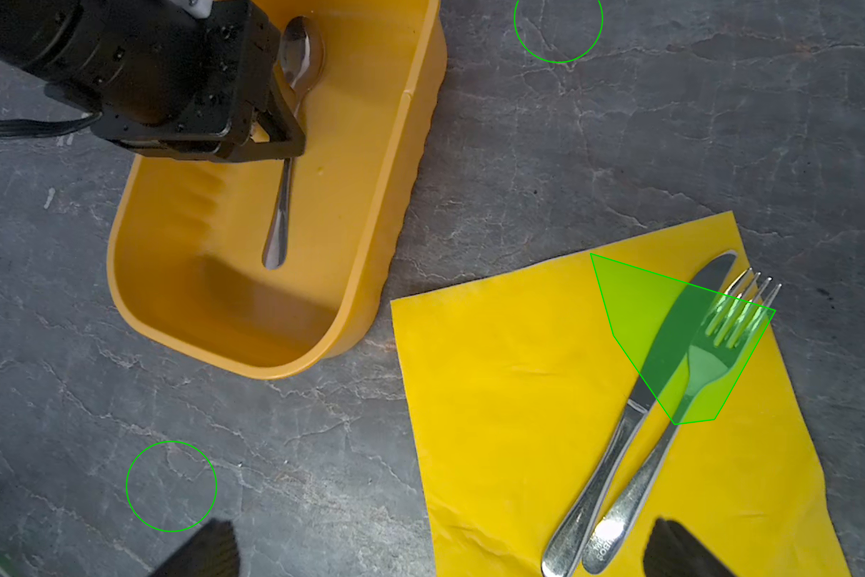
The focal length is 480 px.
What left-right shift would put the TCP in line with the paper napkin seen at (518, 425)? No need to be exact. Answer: right: 0.05 m
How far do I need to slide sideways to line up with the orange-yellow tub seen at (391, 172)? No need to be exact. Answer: left: 0.02 m
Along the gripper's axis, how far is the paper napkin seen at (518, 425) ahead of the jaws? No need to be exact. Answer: 0.14 m
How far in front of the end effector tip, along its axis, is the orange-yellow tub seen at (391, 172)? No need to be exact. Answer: 0.18 m
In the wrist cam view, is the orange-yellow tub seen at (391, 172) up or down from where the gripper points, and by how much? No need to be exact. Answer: up: 0.02 m
